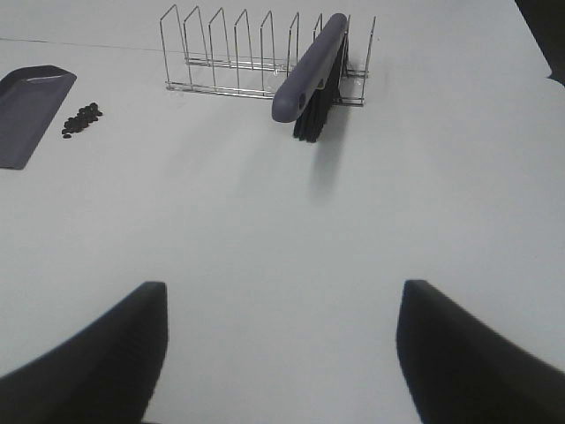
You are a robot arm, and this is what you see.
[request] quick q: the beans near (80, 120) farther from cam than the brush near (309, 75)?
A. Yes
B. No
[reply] A. Yes
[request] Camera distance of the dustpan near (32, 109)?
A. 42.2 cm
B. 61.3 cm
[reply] B. 61.3 cm
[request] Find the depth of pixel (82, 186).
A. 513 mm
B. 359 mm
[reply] A. 513 mm
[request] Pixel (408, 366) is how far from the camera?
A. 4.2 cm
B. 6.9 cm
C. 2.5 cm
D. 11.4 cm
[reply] D. 11.4 cm
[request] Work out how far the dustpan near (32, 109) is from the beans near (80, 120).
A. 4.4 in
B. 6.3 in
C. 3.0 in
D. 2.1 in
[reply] C. 3.0 in
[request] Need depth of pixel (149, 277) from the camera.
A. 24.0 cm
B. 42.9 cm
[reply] B. 42.9 cm
